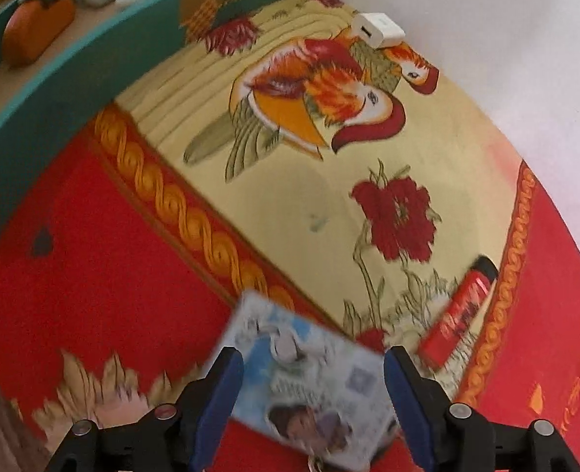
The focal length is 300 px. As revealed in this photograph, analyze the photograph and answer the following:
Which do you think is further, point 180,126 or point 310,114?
point 310,114

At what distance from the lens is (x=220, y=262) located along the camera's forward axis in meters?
0.141

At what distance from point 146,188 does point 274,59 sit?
0.402ft

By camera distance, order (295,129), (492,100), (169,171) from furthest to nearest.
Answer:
(492,100)
(295,129)
(169,171)

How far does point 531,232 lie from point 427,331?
0.155 m

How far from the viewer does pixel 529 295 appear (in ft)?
0.603

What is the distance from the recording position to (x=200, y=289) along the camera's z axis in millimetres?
135

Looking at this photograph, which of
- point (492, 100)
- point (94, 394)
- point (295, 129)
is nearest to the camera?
point (94, 394)

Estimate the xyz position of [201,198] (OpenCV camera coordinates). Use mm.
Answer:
(-45, -19, 148)

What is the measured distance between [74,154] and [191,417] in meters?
0.154

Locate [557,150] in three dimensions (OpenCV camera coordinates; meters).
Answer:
(0.246, -0.093, 0.192)

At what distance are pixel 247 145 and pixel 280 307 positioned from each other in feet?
0.292

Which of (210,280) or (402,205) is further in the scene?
(402,205)

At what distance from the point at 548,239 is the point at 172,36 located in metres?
0.349

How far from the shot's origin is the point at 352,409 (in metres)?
0.119

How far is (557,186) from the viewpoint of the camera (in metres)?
0.214

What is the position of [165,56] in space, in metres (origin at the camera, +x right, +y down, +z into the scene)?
(-0.084, -0.122, 0.164)

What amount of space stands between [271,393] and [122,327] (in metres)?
0.076

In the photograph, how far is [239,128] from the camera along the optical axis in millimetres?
163

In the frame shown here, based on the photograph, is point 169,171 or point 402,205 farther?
point 402,205

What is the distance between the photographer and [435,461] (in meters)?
0.051

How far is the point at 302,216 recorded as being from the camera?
15.7 cm

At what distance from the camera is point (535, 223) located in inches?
8.21
